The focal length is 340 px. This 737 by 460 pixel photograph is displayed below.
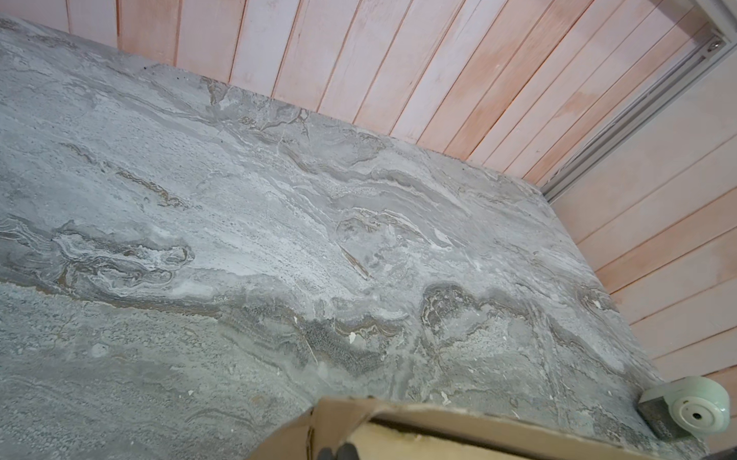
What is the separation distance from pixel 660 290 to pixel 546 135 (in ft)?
1.182

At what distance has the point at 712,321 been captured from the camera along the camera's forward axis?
656 millimetres

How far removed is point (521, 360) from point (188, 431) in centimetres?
40.9

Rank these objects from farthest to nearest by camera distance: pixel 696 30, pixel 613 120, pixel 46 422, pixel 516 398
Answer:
pixel 613 120 → pixel 696 30 → pixel 516 398 → pixel 46 422

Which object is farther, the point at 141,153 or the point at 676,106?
the point at 676,106

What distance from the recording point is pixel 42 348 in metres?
0.208

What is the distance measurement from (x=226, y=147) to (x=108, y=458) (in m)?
0.324

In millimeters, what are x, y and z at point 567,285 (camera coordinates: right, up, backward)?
(358, -99, -657)

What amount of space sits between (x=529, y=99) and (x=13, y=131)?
0.762 meters

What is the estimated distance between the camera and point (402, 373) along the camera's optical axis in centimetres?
35.0

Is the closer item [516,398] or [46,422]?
[46,422]

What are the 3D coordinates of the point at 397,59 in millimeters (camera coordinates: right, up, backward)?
(41, 244, -571)

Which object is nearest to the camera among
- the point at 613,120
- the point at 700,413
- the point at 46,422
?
the point at 46,422

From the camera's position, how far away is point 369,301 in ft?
1.269

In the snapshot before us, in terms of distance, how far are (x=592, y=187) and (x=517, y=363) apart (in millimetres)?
563

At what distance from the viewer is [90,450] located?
7.46 inches

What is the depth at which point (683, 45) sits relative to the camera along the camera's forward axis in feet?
2.389

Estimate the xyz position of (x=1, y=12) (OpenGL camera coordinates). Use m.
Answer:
(-0.406, 0.225, -0.369)

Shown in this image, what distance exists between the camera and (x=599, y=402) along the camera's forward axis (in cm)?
49.3

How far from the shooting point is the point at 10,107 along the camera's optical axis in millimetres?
306

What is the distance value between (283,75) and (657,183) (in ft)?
2.452

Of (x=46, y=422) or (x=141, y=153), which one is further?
(x=141, y=153)

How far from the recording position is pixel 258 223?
0.374 metres
